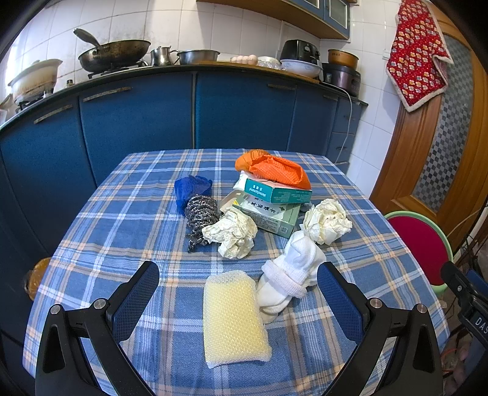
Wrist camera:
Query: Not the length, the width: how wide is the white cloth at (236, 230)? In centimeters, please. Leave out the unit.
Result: 4.5
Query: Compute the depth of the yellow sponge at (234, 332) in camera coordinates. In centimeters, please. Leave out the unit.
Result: 12.1
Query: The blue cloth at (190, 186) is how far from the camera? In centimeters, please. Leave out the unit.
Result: 26.1
